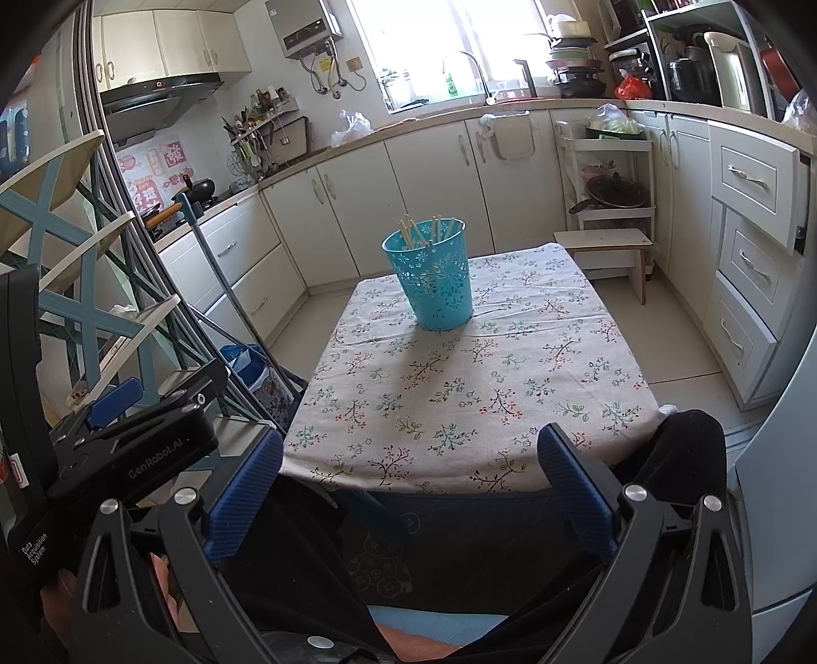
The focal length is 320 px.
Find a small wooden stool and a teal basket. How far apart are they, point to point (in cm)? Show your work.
Small wooden stool: pixel (633, 240), depth ≈ 89.9 cm
Teal basket: pixel (435, 277), depth ≈ 46.5 cm
Difference across the image ≈ 83.1 cm
Depth difference = 89.9 - 46.5 = 43.4 cm
Straight-line distance = √(difference across the image² + depth difference²) = √(83.1² + 43.4²) = 93.8 cm
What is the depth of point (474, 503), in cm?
68.7
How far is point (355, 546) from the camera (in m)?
0.671
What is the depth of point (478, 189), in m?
1.272
